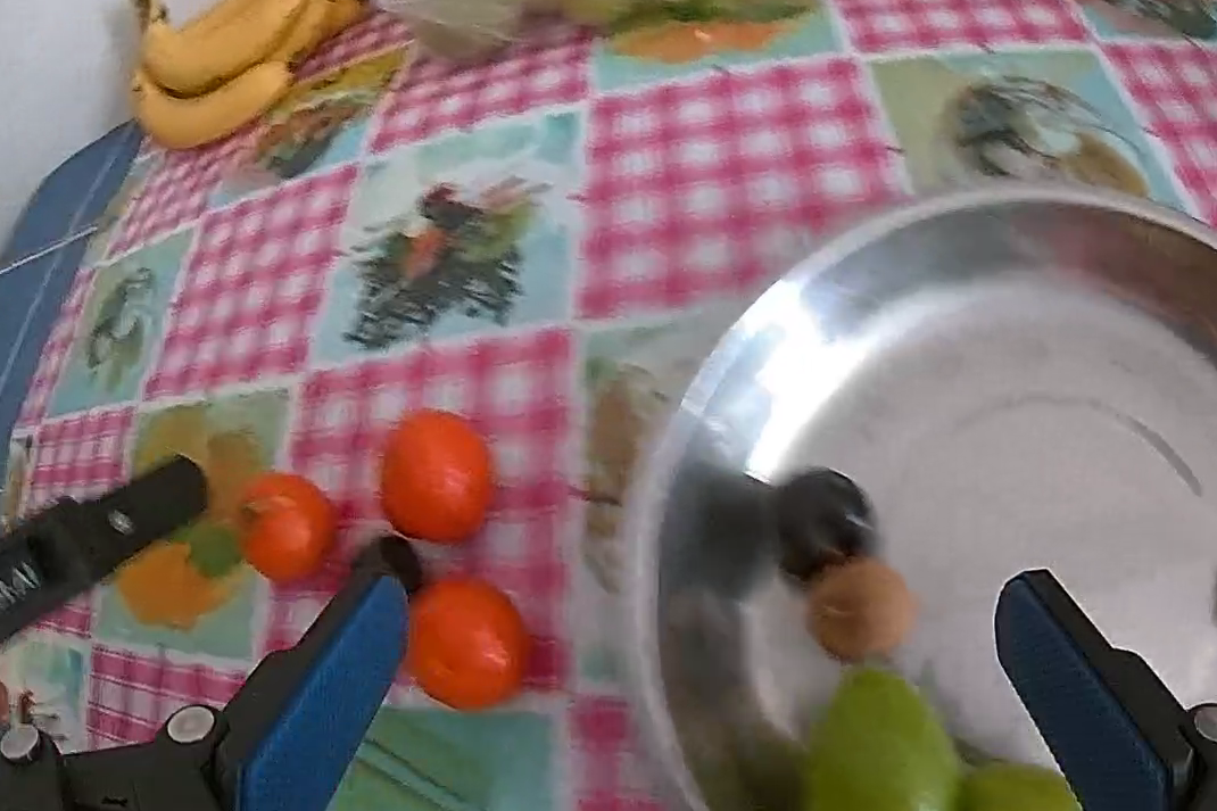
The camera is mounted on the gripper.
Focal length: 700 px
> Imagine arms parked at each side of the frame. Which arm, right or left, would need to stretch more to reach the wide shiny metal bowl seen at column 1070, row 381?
Left
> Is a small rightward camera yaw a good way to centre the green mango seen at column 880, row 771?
Yes
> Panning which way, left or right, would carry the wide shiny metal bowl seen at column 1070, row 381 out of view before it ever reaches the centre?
Left
